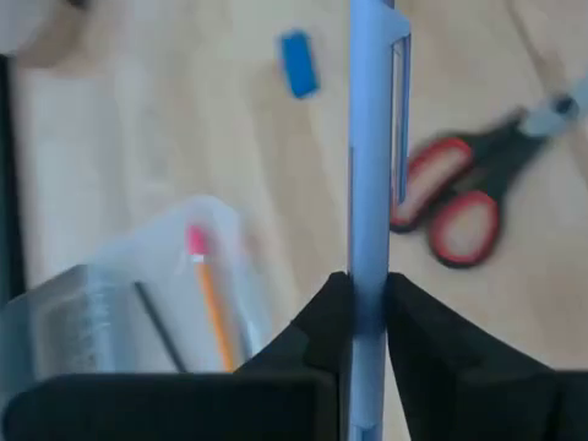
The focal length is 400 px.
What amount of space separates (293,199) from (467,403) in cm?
23.6

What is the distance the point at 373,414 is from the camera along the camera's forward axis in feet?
0.350

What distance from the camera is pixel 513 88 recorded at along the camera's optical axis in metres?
0.218

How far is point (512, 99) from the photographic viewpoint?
217 millimetres

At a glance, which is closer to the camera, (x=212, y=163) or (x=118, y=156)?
(x=212, y=163)

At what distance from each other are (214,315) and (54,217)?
238 millimetres

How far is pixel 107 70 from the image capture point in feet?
1.349

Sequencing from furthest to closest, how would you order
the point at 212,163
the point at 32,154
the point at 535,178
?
the point at 32,154 → the point at 212,163 → the point at 535,178

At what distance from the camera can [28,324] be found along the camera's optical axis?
40.1 cm

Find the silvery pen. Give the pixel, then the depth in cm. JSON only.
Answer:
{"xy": [366, 184], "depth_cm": 9.6}

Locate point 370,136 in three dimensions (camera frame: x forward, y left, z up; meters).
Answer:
(0.094, -0.018, 0.020)

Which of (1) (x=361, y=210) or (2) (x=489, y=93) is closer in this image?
(1) (x=361, y=210)

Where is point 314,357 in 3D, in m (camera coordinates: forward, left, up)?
(0.062, -0.003, -0.022)

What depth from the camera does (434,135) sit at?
0.238 m

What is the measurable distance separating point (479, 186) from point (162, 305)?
25.4cm

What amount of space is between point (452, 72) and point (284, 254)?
16.2cm

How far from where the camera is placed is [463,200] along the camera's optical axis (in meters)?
0.217

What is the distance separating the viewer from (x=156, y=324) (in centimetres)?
32.7
